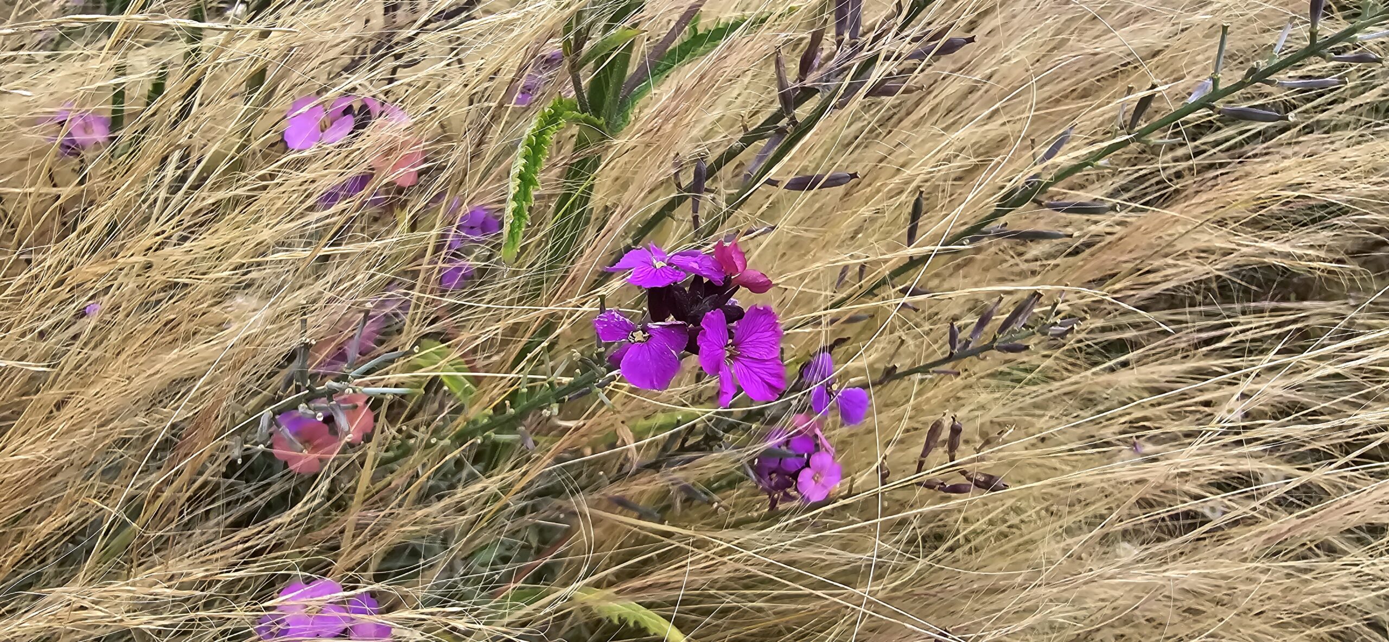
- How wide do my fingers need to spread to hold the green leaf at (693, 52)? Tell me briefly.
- roughly 0.007 m
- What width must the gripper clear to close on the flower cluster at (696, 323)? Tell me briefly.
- Around 0.050 m, I'd say.
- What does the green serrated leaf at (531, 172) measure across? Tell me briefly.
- Probably around 0.008 m.
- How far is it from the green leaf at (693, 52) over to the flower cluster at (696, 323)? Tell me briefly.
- Best guess: 0.093 m.
